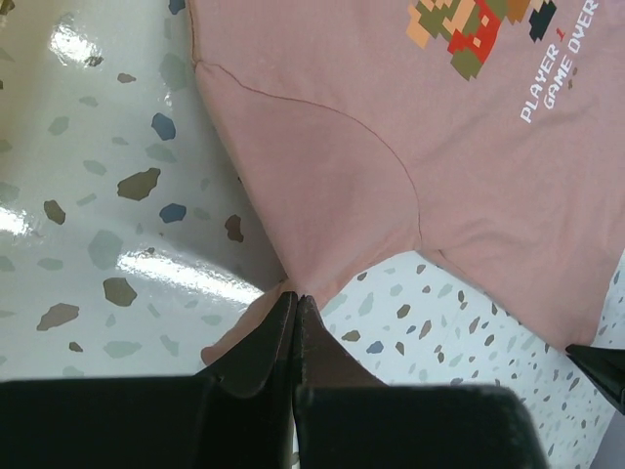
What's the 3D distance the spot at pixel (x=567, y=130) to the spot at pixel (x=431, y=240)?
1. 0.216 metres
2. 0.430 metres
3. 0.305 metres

1

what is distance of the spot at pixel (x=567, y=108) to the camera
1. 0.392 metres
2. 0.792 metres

1

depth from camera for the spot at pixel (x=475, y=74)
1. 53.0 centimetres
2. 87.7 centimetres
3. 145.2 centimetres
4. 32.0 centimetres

4

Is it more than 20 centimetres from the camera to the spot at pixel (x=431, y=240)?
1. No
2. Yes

2

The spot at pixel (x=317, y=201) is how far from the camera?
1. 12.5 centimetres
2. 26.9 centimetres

2

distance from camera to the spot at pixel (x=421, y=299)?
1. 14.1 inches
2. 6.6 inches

1

